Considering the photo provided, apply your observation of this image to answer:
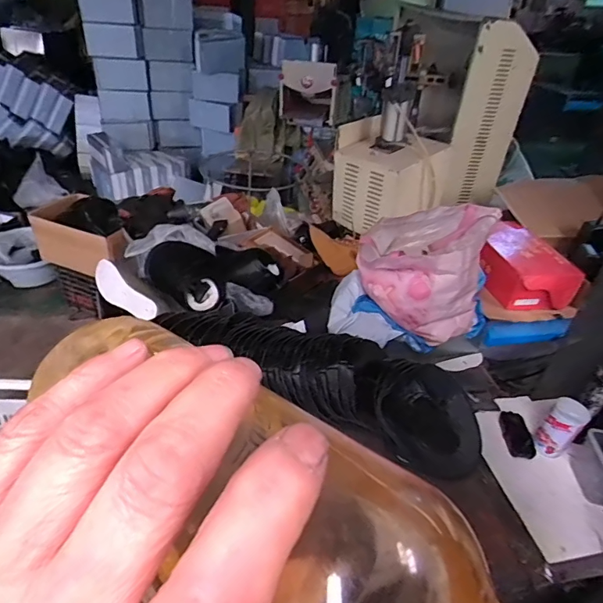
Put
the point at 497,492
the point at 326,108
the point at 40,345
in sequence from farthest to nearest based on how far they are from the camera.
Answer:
the point at 326,108
the point at 40,345
the point at 497,492

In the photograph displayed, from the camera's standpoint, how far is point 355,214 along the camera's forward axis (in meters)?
1.500

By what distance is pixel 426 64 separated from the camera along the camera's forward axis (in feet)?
7.467

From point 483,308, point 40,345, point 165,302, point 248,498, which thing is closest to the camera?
point 248,498

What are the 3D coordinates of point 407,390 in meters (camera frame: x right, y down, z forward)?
(0.237, 0.198, 1.006)

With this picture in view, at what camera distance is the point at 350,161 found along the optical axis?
1.400 m

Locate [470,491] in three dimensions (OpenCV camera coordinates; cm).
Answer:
(33.1, 37.2, 87.9)

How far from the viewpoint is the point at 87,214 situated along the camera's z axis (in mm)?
2139

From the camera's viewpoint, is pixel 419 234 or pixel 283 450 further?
pixel 419 234

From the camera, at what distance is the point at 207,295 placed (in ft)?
3.775

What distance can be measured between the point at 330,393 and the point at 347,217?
0.787 metres

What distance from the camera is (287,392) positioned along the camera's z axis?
0.930m

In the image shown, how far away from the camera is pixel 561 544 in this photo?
2.671 feet

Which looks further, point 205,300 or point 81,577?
point 205,300

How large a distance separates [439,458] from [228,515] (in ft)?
3.042

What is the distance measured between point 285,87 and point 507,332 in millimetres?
2105

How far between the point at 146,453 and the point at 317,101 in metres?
2.886

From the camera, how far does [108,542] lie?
0.093 meters

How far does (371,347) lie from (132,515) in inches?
36.58

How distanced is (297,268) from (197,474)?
129.1 centimetres

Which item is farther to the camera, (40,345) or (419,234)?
(40,345)

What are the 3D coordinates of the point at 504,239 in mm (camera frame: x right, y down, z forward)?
(668, -205, 1481)

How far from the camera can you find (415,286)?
1050 mm
